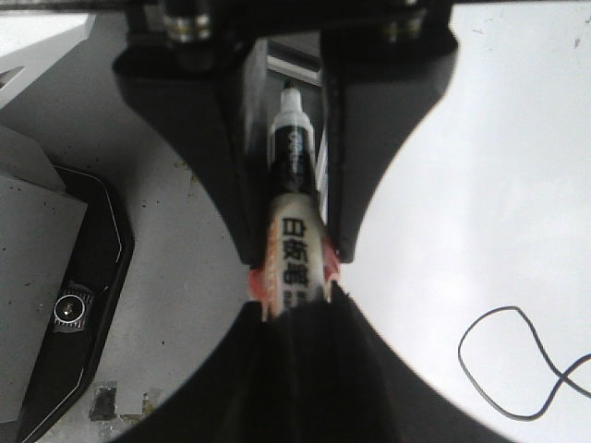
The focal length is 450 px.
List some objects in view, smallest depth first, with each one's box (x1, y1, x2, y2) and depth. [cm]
black plastic part: [321, 17, 457, 263], 8.8 cm
black plastic part: [114, 42, 268, 264], 9.7 cm
black plastic part: [17, 166, 134, 443], 88.7 cm

